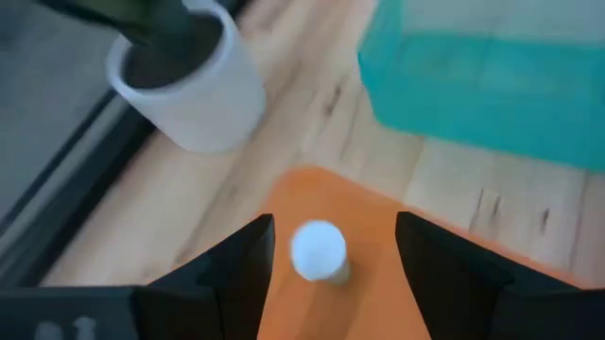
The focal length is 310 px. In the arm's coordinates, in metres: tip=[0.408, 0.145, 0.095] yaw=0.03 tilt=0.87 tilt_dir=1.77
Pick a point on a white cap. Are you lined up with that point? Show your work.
White cap: at (318, 246)
Going straight down, the gripper lands at: (342, 251)
Gap right in the image ≈ -0.012 m
Gap up in the image ≈ 0.003 m
Image right, in the arm's axes = (cos(yaw), sin(yaw)) = (cos(0.03), sin(0.03)) = (1.000, 0.030)
Image up, in the arm's axes = (-sin(yaw), cos(yaw)) = (-0.030, 1.000)
Move = gap right × image right + gap up × image up = -0.012 × (1.000, 0.030) + 0.003 × (-0.030, 1.000) = (-0.012, 0.003) m
New position = tip + move = (0.408, 0.145) + (-0.012, 0.003) = (0.396, 0.148) m
Distance to move = √((-0.012)² + 0.003²) = 0.012 m
Lined up (within 0.02 m)? 0.012 < 0.02, so yes
